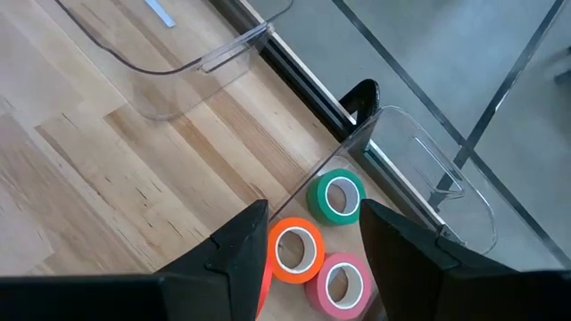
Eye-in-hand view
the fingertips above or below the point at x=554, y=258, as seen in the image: Above.
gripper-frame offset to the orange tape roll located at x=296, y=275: Left by 0.5 cm, down by 13.9 cm, forward by 11.7 cm.
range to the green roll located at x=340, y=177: 31.8 cm.
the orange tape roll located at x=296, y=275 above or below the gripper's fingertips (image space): Below.
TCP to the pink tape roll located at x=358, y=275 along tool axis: 13.6 cm.
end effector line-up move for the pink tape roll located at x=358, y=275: Right by 5.7 cm, down by 15.5 cm.
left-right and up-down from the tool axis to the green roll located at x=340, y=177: Right by 4.4 cm, down by 7.4 cm.
